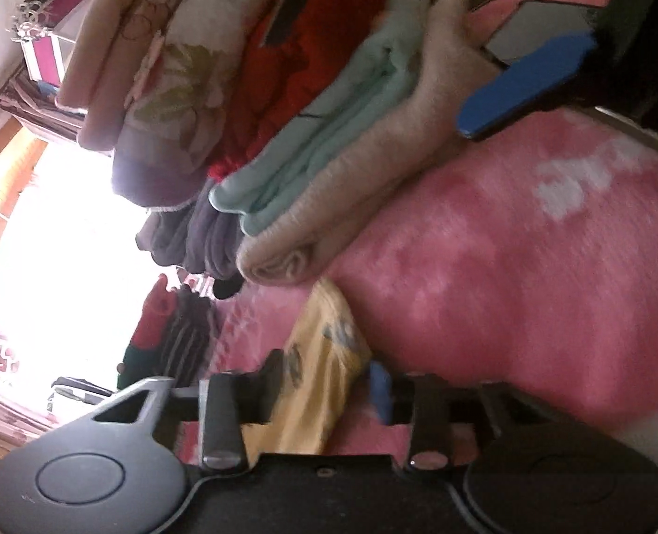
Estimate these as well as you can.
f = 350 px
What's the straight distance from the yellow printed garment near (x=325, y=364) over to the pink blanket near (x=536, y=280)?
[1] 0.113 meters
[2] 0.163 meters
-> [1]
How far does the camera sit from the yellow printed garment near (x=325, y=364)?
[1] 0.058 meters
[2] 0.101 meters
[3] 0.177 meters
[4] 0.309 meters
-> [3]
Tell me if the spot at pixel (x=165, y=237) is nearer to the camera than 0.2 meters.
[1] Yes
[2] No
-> [2]
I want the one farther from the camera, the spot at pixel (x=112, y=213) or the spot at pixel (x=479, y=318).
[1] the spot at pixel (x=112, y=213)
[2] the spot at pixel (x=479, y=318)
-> [1]
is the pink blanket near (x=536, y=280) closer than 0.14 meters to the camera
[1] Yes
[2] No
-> [1]
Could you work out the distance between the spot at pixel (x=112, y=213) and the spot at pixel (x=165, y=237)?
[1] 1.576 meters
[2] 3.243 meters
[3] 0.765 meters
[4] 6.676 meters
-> [2]
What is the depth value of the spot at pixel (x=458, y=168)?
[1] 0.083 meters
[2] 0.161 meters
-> [2]
